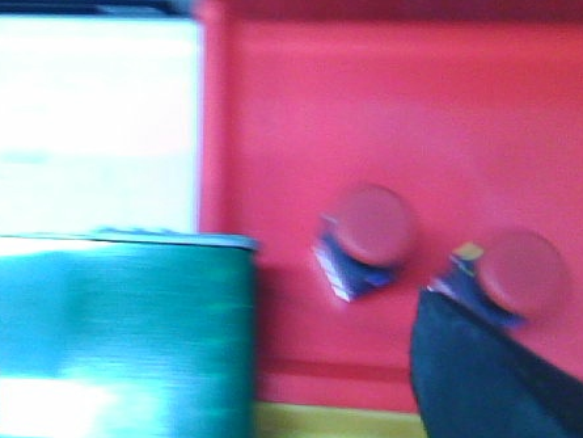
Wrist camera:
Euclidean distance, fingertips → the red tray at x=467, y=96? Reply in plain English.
From the end effector fingertips to the red tray at x=467, y=96 it is 335 millimetres.
